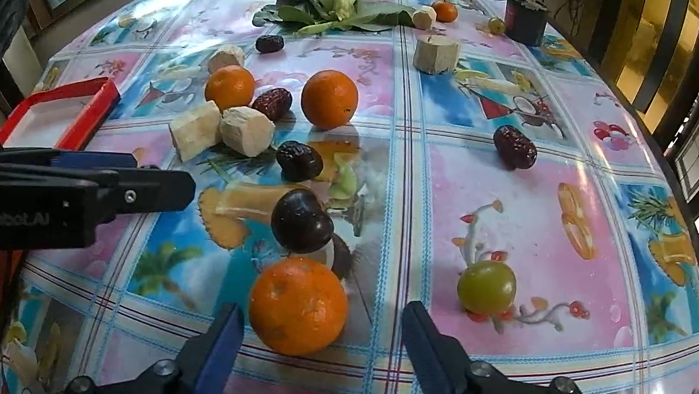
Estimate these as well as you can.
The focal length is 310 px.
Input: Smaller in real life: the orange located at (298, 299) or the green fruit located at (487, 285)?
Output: green fruit
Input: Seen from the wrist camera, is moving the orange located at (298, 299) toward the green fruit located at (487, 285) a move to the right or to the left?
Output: right
